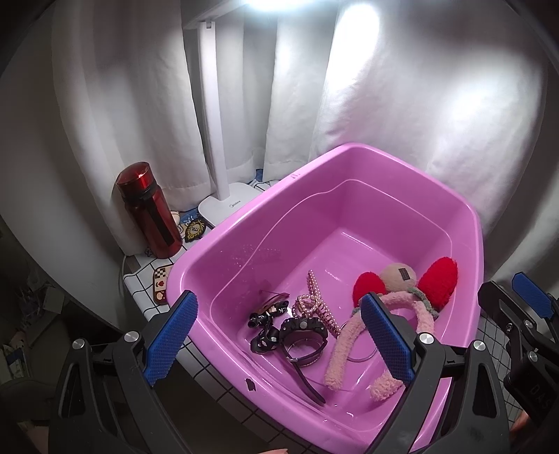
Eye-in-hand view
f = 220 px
With point (x=166, y=250) as zero, what's the depth of point (x=240, y=147)? A rough figure will do.
Answer: Roughly 7 centimetres farther from the camera.
From where the camera stands, is point (x=167, y=82) or point (x=97, y=245) closer?
Answer: Closer: point (x=167, y=82)
Judging by depth only, is point (x=251, y=177) nearer to the viewer than point (x=163, y=263)?
Answer: no
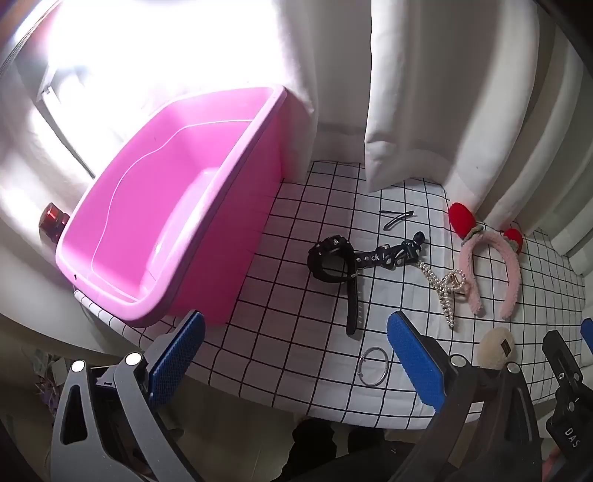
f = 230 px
With point (x=306, y=294) as zero, what's the depth of point (x=297, y=204)? A rough figure will do.
Answer: Roughly 8 centimetres farther from the camera.
From where the camera stands, is point (x=282, y=276) or point (x=170, y=287) closer?
Answer: Closer: point (x=170, y=287)
Judging by depth only, is point (x=280, y=372) nearer to the viewer than point (x=350, y=102)?
Answer: yes
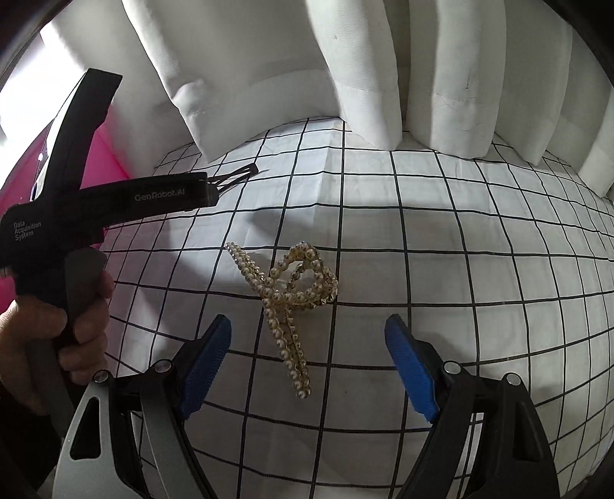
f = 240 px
With point (x=188, y=292) as zero, what's the depth of point (x=286, y=150)? A rough figure will do.
Answer: Roughly 6 centimetres farther from the camera.
From where the camera stands, is point (x=391, y=385) or point (x=124, y=314) closer?
Answer: Closer: point (x=391, y=385)
Judging by depth only, is point (x=259, y=134) nearer to the viewer than point (x=138, y=336)?
Answer: no
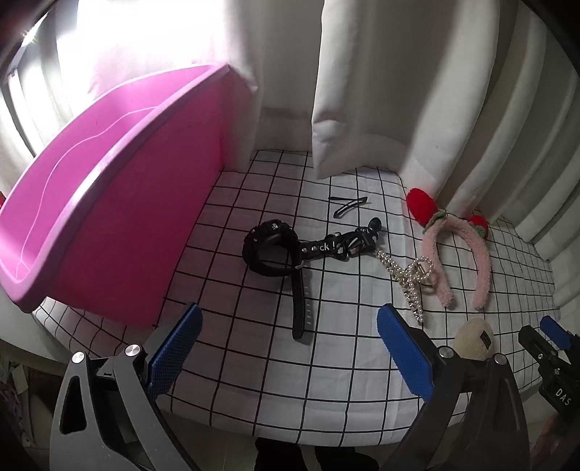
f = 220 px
From where the camera stands, is point (x=259, y=334) or point (x=300, y=84) closer?
Answer: Closer: point (x=259, y=334)
Judging by depth only, is point (x=329, y=128) nearer to the viewer than point (x=328, y=318)?
Answer: no
